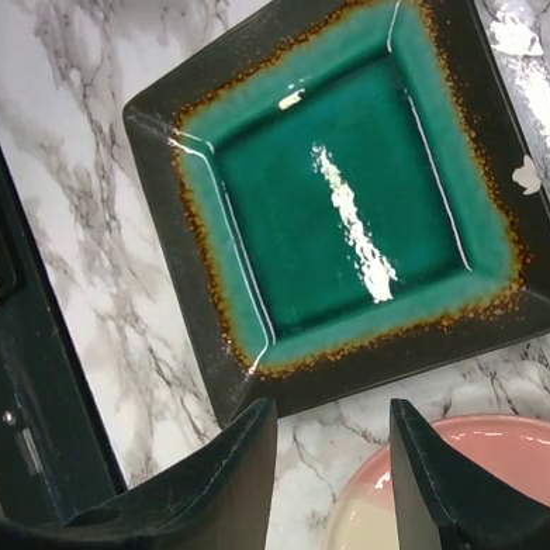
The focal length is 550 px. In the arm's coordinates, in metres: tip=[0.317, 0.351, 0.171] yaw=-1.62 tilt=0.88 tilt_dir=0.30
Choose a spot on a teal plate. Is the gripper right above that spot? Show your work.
Teal plate: pixel (355, 239)
Going straight down, the gripper lands at: (443, 364)
Error right in the image ~ -0.050 m
Error up in the image ~ 0.064 m
Image right, in the arm's axes = (cos(yaw), sin(yaw)) = (cos(-1.62), sin(-1.62)) = (-0.049, -0.999)
Image up, in the arm's axes = (-sin(yaw), cos(yaw)) = (0.999, -0.049)
Move = error right * image right + error up * image up = -0.050 * (-0.049, -0.999) + 0.064 * (0.999, -0.049) = (0.066, 0.047) m
Target = tip + move = (0.317, 0.351) + (0.066, 0.047) = (0.383, 0.398) m
Length of the move = sqrt(0.066**2 + 0.047**2) = 0.081 m
Lined up (within 0.02 m)? 0.081 >= 0.02, so no
